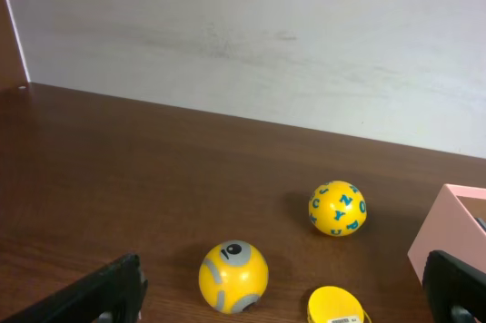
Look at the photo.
how far the lettered ball located at (337, 207) from gripper fingers
230mm.

What lateral offset do the fingertips have to make up to be aligned with the yellow ball located at (234, 267)?
40mm left.

